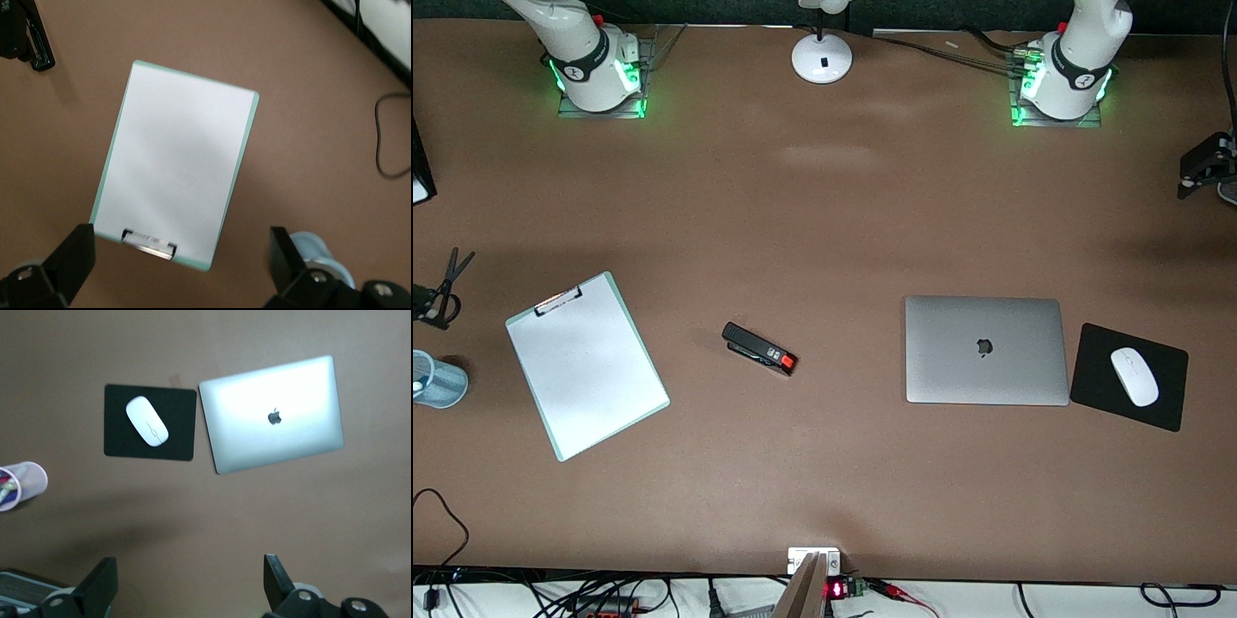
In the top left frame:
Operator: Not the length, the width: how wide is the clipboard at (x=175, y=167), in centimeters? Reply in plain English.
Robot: From the image, the width of the clipboard at (x=175, y=167) is estimated at 22 centimeters.
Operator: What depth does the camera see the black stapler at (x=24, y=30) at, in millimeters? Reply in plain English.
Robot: The distance from the camera to the black stapler at (x=24, y=30) is 472 millimeters.
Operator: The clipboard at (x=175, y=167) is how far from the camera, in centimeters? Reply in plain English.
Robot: The distance between the lens and the clipboard at (x=175, y=167) is 50 centimeters.
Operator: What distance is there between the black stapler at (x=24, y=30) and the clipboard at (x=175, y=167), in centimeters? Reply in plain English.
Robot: The straight-line distance between the black stapler at (x=24, y=30) and the clipboard at (x=175, y=167) is 33 centimeters.
